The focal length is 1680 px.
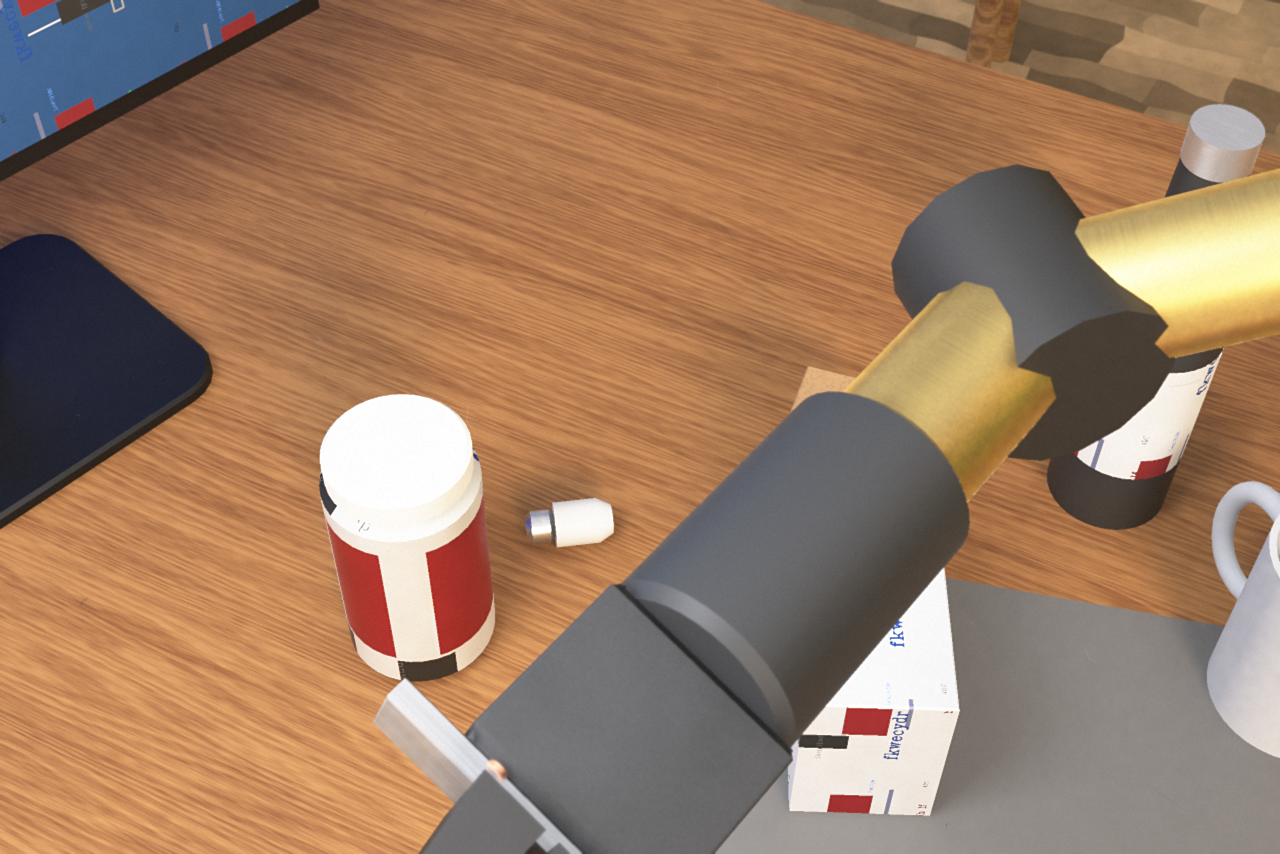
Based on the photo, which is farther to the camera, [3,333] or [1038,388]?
[3,333]

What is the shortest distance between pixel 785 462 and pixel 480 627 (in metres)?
0.41

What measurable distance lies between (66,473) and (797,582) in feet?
1.91

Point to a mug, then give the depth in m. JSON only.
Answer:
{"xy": [1249, 625], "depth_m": 0.731}

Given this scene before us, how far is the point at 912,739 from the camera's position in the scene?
68.9cm

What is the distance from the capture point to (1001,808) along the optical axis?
739mm

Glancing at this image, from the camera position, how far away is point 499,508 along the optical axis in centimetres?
84.9

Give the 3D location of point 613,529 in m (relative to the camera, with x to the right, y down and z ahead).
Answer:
(-0.013, 0.050, 0.826)

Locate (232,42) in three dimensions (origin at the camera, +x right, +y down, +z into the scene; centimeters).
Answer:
(-21.5, -20.3, 88.7)

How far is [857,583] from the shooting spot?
37.3cm

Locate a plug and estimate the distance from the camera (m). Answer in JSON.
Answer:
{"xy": [571, 523], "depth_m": 0.818}

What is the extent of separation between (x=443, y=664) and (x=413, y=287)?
0.876 ft

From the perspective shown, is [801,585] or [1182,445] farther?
[1182,445]

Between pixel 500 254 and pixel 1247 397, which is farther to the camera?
pixel 500 254

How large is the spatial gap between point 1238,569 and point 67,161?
711 mm

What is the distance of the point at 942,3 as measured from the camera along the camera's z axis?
2297 mm

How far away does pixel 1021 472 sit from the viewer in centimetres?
86.7

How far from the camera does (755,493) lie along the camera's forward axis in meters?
0.38

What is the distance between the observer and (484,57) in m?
1.10
